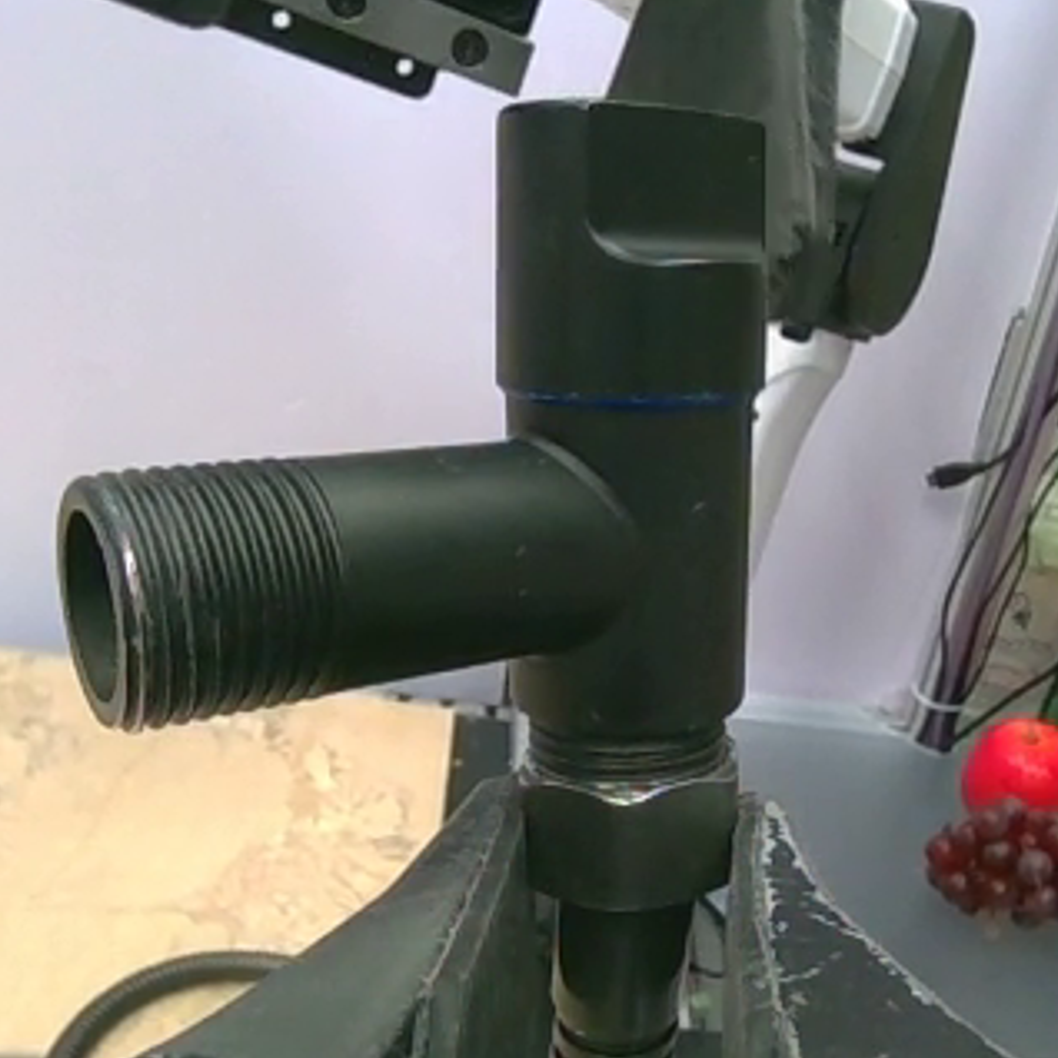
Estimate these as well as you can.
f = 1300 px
<question>width check, the black fitting at (264, 583) vs 0.04 metres: is it wider</question>
<answer>Nope.</answer>
<question>What's the depth to the black fitting at (264, 583), in m?</question>
<answer>0.099 metres.</answer>
<question>How long would the black fitting at (264, 583) be if I held it up to a ruler, in m?</question>
<answer>0.048 metres.</answer>
